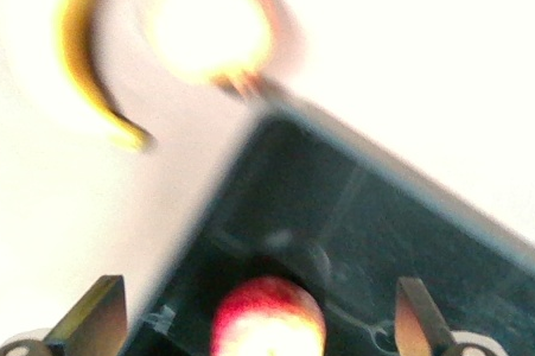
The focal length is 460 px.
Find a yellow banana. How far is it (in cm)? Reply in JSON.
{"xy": [86, 18], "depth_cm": 32.2}
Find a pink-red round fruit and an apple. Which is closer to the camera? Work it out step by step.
Pink-red round fruit: at (210, 18), depth ≈ 24.2 cm
Apple: at (268, 336), depth ≈ 28.7 cm
Compare the depths: 24.2 < 28.7
Closer: pink-red round fruit
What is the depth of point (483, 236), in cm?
30.5
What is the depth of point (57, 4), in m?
0.296
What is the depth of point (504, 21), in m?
0.278
